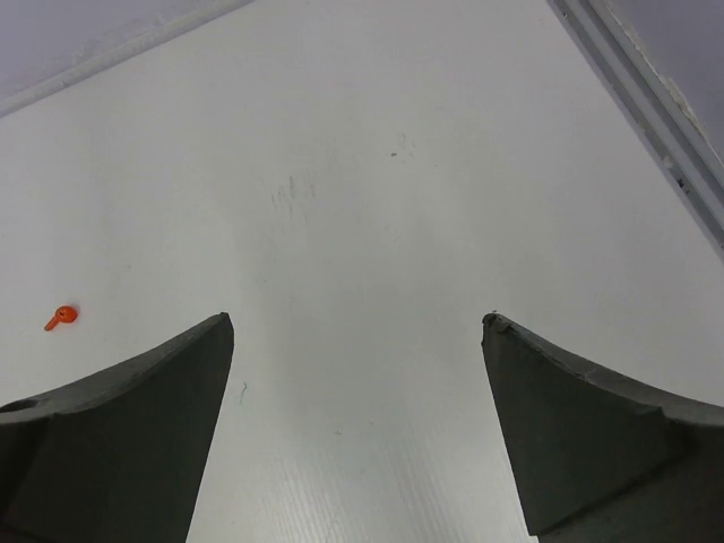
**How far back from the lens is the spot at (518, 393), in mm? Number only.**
116

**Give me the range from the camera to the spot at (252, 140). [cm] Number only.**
42.0

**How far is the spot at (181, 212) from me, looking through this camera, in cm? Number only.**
41.2

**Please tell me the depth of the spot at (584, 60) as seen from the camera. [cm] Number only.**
37.8

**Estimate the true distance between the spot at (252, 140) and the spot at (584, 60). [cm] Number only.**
30.5

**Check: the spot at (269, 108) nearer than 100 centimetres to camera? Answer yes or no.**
yes

